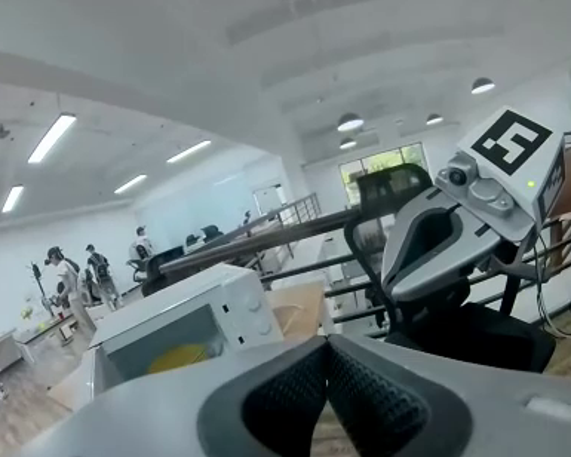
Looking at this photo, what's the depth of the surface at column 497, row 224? The depth is 12 cm.
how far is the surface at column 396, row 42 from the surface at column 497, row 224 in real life Roughly 466 cm in a straight line.
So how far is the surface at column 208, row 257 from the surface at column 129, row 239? Estimated: 649 cm.
